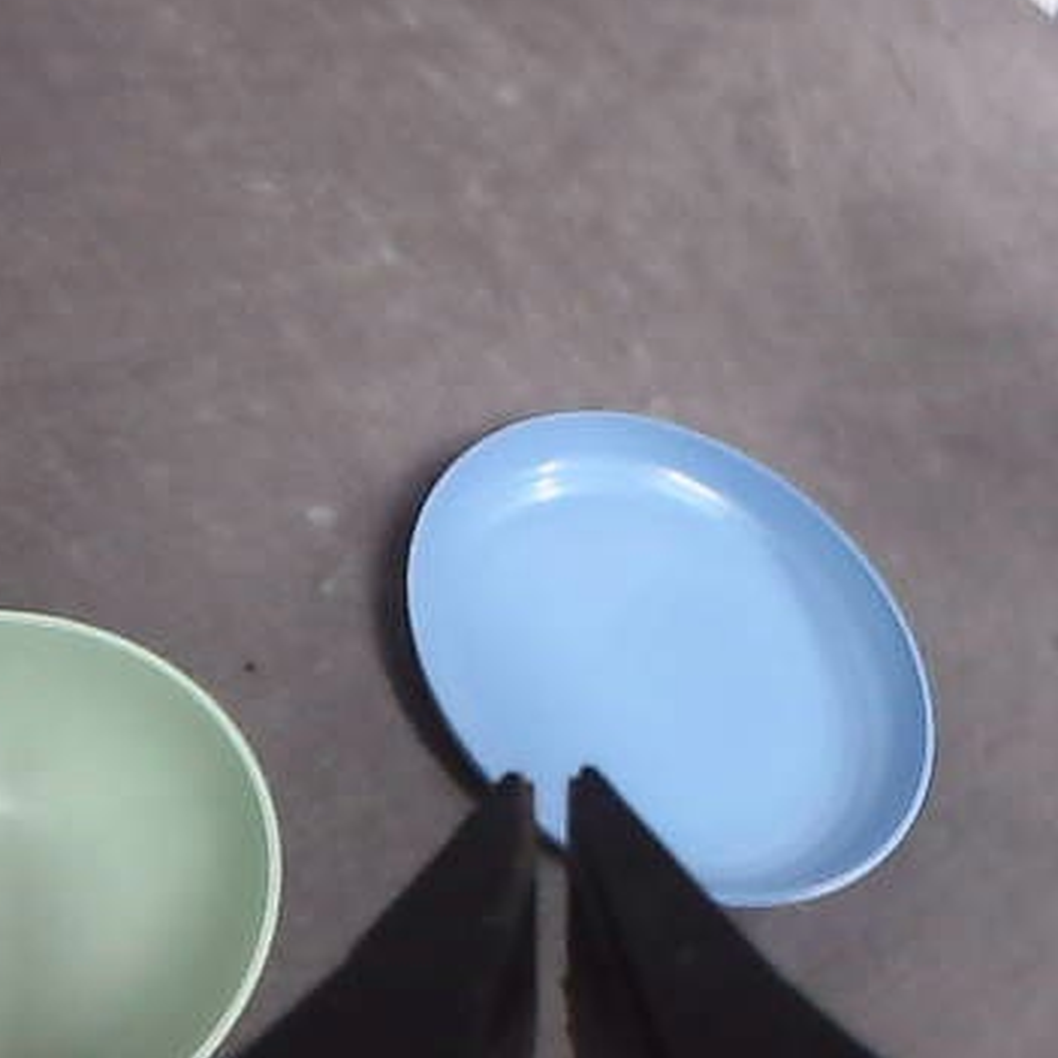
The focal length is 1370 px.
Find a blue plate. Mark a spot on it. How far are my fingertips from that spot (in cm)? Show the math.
Where the fingertips would meet: pixel (564, 812), depth ≈ 12.3 cm
Blue plate: pixel (640, 610), depth ≈ 50.8 cm
Ahead = object depth - fingertip depth = 50.8 - 12.3 = 38.5 cm
Right of the fingertips ≈ 3.1 cm
Down from the fingertips ≈ 1.7 cm
Straight-line distance = √(ahead² + right² + down²) = √(38.5² + 3.1² + 1.7²) = 38.7 cm
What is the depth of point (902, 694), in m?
0.509
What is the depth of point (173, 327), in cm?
51.7
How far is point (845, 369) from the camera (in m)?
0.665
